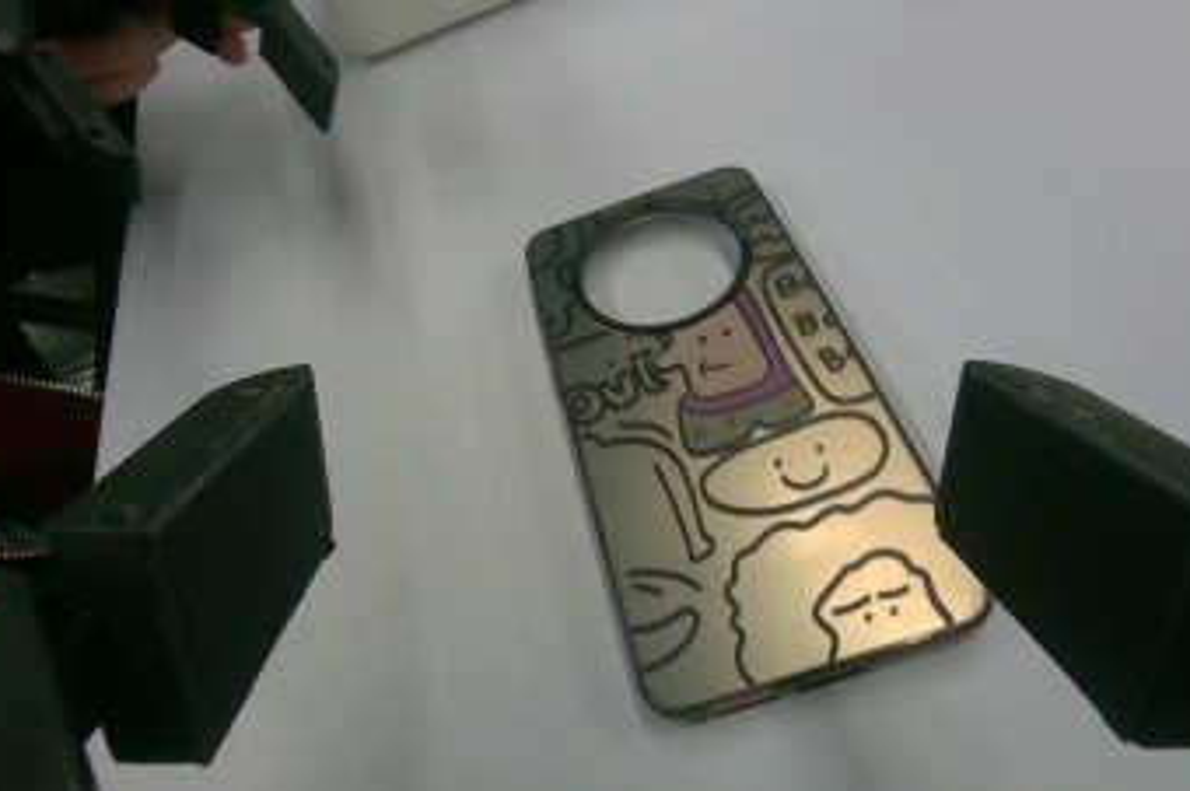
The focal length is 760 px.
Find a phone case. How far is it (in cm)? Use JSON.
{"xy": [785, 572], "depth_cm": 17.2}
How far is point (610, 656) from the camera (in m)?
0.177
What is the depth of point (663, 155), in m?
0.278
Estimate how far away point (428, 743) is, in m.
0.177
